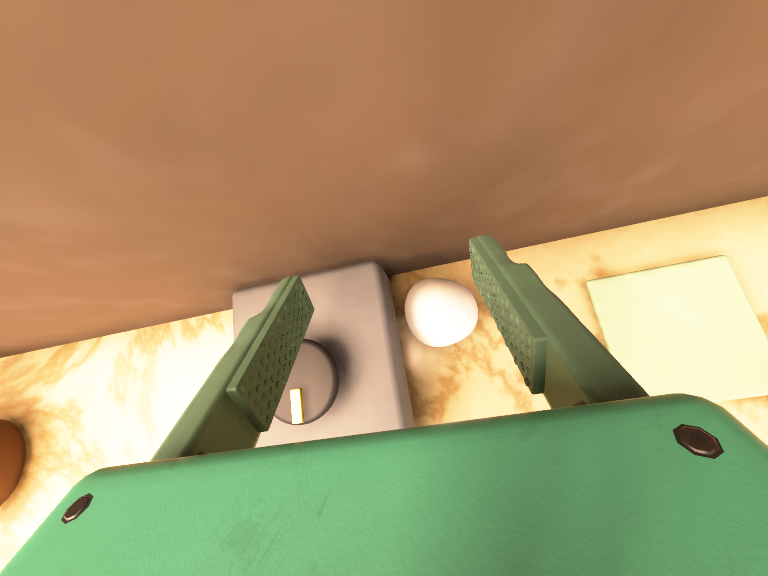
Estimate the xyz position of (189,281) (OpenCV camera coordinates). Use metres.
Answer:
(-0.122, -0.004, 0.178)

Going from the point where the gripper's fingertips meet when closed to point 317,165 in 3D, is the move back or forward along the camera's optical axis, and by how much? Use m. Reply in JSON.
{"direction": "back", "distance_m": 0.049}

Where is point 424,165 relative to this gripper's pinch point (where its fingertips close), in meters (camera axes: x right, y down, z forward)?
(0.014, -0.038, -0.039)

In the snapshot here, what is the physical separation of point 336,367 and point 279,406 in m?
0.039

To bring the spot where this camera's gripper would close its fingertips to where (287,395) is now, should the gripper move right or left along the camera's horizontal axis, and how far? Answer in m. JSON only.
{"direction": "left", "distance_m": 0.056}

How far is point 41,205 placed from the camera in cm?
9.4

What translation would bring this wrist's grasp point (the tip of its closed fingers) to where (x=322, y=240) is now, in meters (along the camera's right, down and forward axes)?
(-0.034, -0.018, 0.007)

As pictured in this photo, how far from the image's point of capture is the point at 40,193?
0.089 metres

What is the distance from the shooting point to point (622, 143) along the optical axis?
0.372 ft

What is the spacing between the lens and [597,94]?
87 mm

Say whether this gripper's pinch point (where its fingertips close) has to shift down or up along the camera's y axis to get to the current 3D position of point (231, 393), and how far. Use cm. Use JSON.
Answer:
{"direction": "down", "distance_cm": 3.9}

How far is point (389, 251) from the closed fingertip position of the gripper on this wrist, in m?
0.042

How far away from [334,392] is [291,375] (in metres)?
0.027

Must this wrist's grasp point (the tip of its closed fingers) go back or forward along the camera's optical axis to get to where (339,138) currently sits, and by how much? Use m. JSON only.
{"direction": "back", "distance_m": 0.059}

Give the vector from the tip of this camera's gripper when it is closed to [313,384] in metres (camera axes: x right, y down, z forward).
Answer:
(-0.041, 0.062, 0.015)

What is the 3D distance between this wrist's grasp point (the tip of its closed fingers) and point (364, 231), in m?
0.025

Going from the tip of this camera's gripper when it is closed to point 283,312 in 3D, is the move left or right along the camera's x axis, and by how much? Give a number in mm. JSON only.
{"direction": "left", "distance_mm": 43}

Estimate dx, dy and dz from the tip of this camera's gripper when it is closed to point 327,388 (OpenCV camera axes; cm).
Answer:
(-3.2, 6.3, 1.3)

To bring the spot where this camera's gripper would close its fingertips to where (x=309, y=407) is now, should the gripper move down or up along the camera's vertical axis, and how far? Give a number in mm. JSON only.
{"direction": "down", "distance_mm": 74}

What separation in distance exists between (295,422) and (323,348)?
1.63 inches
